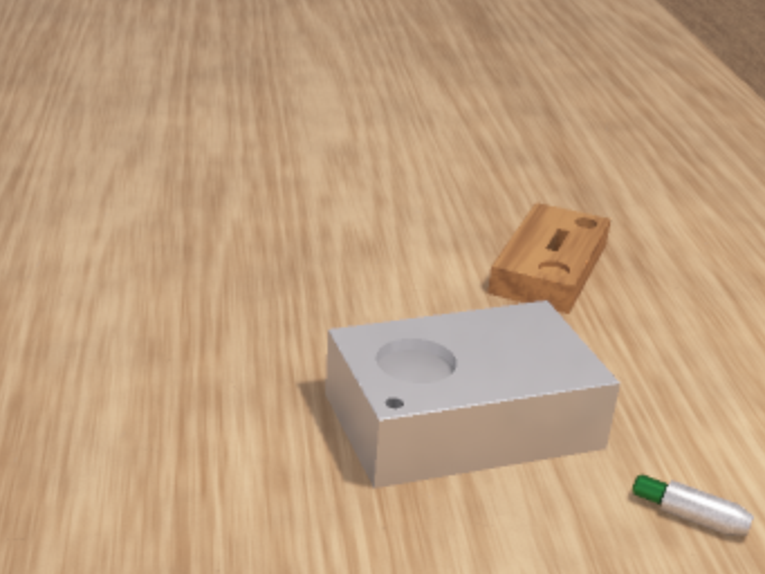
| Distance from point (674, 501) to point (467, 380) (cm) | 9.9 |
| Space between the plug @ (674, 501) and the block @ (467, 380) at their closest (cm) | 3.0 |
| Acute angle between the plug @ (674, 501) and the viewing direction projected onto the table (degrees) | 63 |
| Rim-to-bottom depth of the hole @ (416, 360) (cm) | 0.6 |
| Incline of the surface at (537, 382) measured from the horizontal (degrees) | 1 |
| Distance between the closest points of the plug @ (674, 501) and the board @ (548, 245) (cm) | 14.6 |
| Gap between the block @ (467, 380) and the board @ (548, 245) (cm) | 5.4 |
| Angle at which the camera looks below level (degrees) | 30 |
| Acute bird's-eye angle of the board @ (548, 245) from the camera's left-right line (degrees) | 68 |
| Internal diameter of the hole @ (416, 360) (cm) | 3.6 |
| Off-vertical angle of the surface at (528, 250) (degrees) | 90 |
